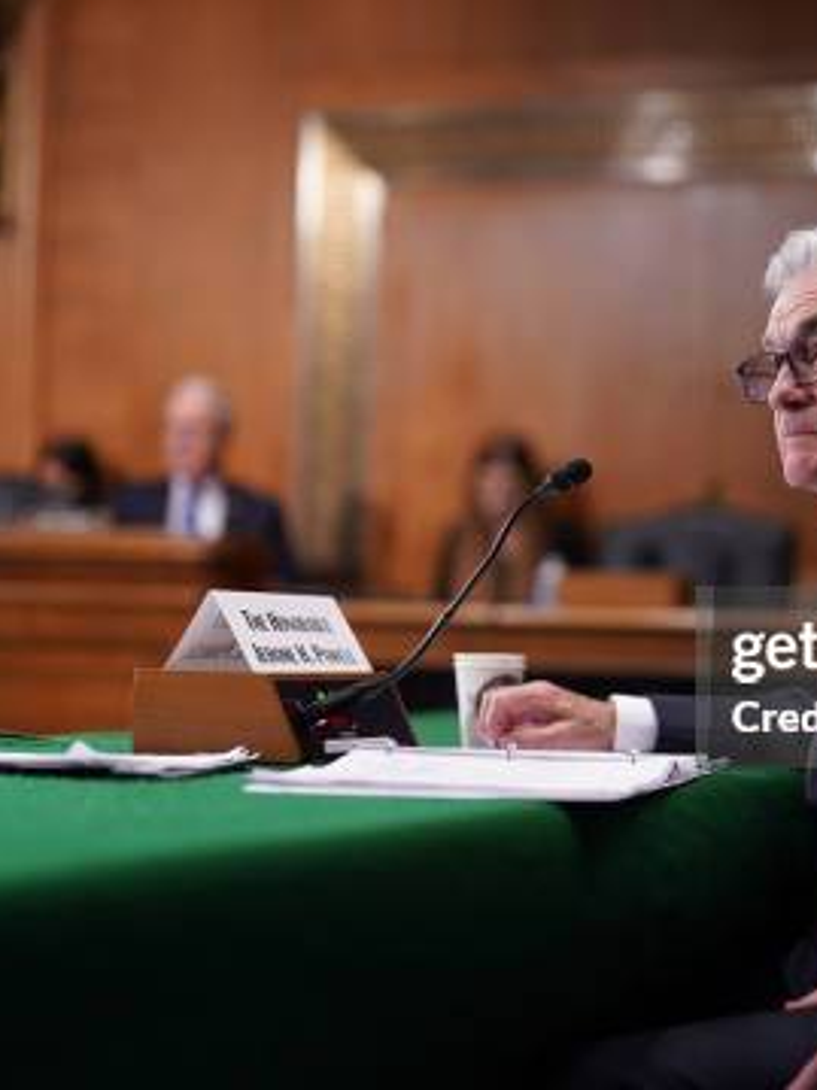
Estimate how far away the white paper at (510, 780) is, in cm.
174.3
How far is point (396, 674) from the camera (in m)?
2.033
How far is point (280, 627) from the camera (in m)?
1.980
